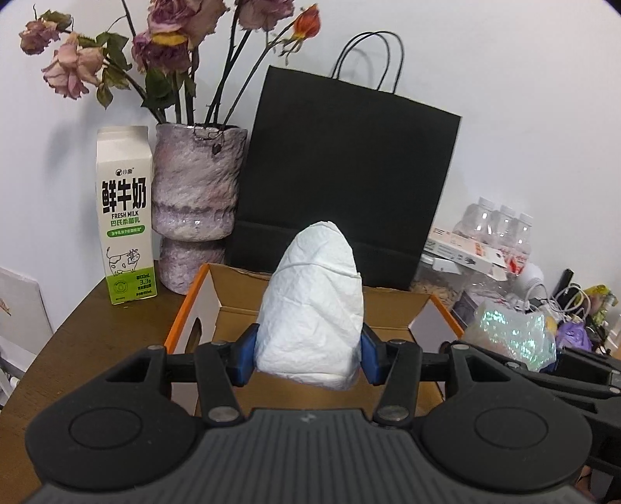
depth from camera for the rough mottled vase at x=194, y=202
In inches, please.
Answer:
Around 12.7 inches
Need depth of the desk at x=89, y=330 from the camera. In inches, please.
Answer:
Around 10.8 inches
the camera and the stiff black paper bag at x=342, y=186 more than 8 inches apart? Write 1 for yes and 0 for no.
Answer:
1
Between the rough mottled vase at x=194, y=202 and the desk at x=89, y=330, how far is it, in inches?
Answer:
Around 8.3 inches
